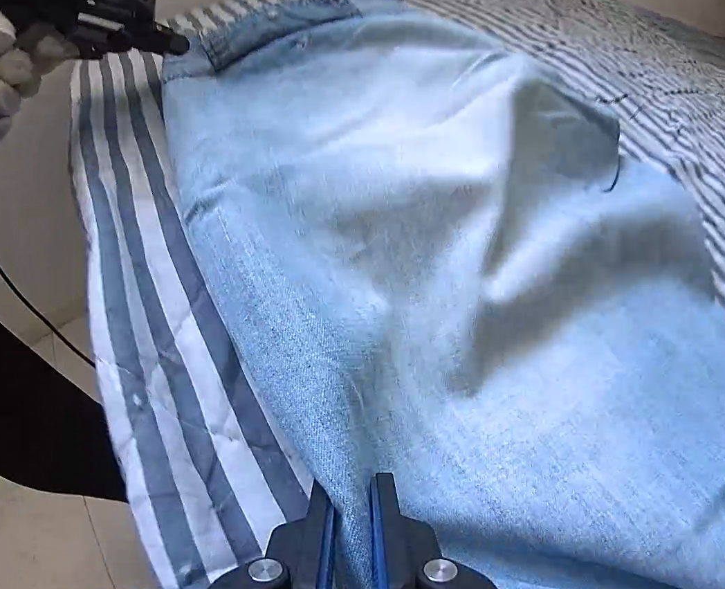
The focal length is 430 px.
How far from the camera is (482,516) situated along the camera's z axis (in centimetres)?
10.9

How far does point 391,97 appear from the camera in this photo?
0.22m

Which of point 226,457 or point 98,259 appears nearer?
point 226,457

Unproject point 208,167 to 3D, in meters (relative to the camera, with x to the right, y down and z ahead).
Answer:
(-0.070, -0.061, 0.182)

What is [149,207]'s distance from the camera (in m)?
0.20

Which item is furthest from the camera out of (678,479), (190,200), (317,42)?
(317,42)

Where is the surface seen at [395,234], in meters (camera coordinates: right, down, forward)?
(0.012, -0.023, 0.159)

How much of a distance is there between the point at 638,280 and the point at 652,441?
7.6cm

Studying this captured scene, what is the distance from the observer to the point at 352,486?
10.2cm

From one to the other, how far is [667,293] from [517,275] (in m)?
0.09

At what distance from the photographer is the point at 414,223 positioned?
0.16 m

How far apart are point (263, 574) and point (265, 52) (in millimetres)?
299

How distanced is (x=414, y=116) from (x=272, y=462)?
17.5cm

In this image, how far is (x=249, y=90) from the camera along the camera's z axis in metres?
0.24

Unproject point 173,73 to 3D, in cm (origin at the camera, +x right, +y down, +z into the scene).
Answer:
(-13.4, -16.9, 25.9)

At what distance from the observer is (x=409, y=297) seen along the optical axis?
0.483 feet

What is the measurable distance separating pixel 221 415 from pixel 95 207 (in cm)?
15.3

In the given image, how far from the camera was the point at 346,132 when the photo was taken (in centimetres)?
20.1

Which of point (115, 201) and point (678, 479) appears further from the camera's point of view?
point (115, 201)

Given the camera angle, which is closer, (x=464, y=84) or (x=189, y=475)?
(x=189, y=475)

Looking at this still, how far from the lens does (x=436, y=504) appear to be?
11.2 centimetres

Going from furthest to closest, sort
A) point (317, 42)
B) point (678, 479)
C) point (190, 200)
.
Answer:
point (317, 42) > point (190, 200) > point (678, 479)

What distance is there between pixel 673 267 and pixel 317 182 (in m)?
0.18
